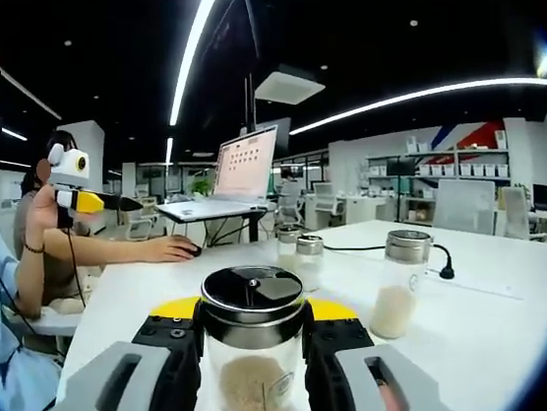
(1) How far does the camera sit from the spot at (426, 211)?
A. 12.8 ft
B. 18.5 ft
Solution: A
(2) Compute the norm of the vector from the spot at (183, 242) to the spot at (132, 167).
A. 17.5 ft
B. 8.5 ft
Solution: A
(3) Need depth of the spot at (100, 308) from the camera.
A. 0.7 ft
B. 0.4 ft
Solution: A
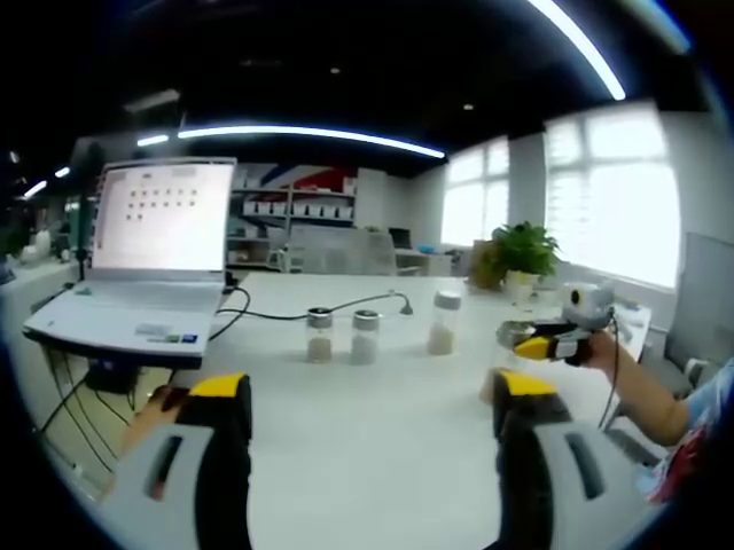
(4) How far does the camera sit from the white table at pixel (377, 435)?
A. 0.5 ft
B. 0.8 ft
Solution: B
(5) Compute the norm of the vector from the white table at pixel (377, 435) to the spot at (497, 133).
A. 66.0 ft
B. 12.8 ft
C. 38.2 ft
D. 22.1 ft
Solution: B
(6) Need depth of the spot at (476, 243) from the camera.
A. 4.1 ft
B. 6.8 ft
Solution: A
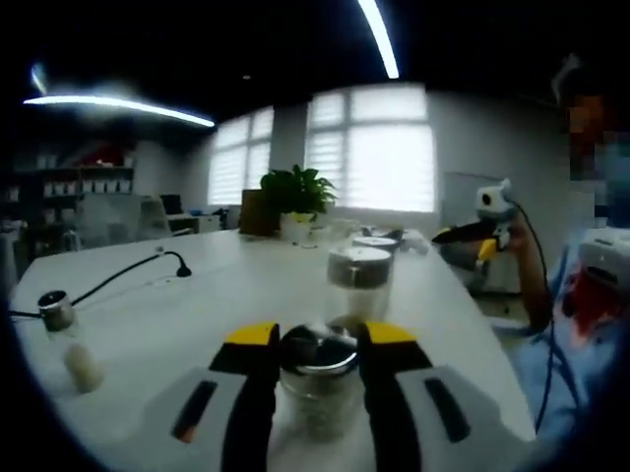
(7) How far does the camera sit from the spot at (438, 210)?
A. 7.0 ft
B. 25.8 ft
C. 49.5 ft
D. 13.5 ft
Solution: A
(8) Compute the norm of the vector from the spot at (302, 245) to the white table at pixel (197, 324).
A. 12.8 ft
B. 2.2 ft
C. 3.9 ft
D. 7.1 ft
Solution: B
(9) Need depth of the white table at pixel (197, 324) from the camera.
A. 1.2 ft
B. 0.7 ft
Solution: B
